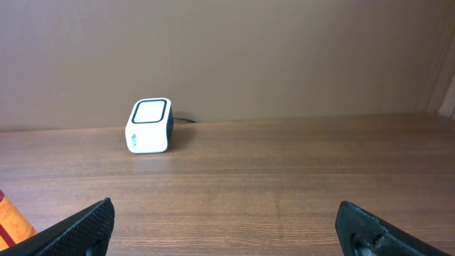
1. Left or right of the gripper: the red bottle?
left
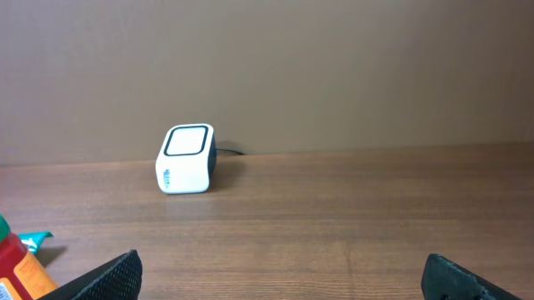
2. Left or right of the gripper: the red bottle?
left
